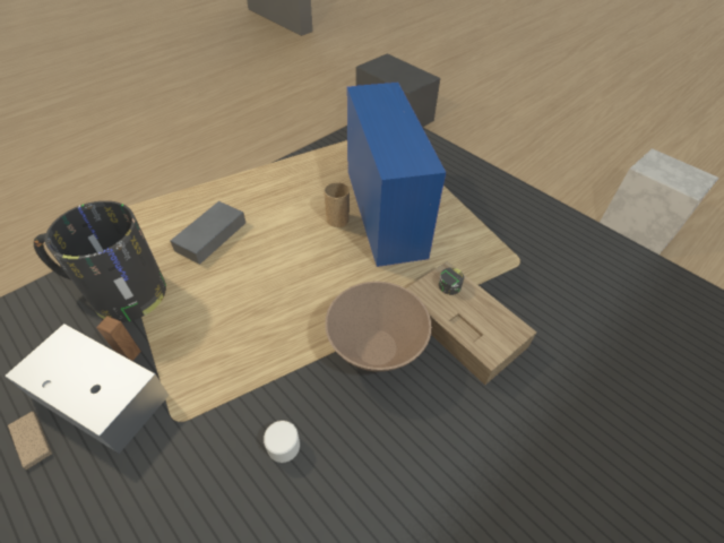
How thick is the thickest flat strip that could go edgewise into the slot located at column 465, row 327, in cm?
1.7
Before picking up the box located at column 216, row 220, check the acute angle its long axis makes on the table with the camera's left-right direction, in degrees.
59
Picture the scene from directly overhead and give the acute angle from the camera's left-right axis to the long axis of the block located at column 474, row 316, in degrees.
51
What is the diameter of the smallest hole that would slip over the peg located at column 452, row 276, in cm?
2.9
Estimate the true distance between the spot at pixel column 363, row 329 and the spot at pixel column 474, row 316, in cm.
13.3
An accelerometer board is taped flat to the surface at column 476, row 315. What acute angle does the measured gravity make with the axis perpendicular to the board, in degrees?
0
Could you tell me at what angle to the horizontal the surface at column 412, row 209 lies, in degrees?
90
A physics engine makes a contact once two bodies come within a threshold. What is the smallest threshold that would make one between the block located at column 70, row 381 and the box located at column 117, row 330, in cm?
0.9
